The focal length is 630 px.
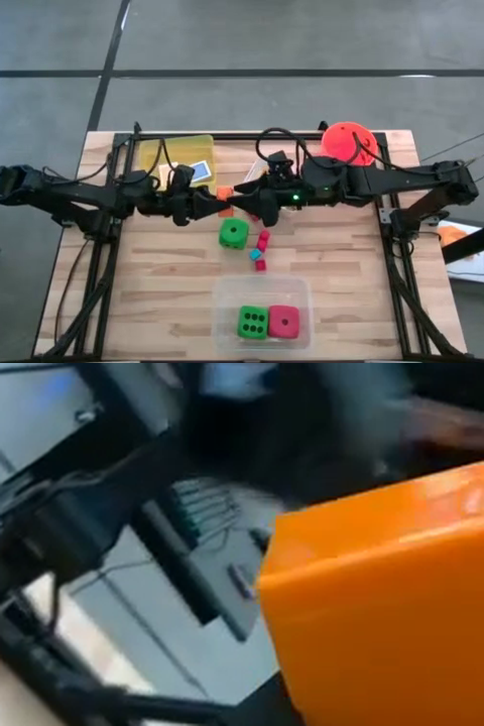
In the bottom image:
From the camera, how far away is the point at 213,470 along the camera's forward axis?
185 millimetres

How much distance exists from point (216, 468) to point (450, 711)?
124 mm

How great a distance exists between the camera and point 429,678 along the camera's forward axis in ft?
0.228

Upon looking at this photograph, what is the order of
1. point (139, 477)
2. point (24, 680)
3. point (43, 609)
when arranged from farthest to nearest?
point (43, 609) > point (24, 680) > point (139, 477)

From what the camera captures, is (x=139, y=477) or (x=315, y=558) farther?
(x=139, y=477)

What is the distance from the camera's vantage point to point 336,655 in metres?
0.071

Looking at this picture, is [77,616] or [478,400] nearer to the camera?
[478,400]

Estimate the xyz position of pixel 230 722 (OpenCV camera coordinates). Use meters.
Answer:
(-0.001, 0.021, 0.075)

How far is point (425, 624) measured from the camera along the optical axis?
0.221 feet

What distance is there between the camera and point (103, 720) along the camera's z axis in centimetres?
67.0

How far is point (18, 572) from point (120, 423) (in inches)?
17.96

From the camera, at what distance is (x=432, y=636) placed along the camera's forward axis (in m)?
0.068

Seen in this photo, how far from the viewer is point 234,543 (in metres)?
1.310

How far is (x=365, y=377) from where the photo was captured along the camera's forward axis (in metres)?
0.140

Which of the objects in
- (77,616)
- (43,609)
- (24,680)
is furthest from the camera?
(77,616)

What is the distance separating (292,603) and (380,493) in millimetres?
24

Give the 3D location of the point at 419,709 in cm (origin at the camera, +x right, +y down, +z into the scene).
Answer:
(2.1, 2.0, 7.2)

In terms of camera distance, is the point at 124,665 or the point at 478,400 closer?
the point at 478,400

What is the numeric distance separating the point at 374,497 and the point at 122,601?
273.8 cm

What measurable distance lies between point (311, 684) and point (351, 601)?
12mm

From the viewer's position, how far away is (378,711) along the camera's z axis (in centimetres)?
7.2

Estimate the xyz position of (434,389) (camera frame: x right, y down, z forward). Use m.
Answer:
(0.054, -0.044, 0.171)
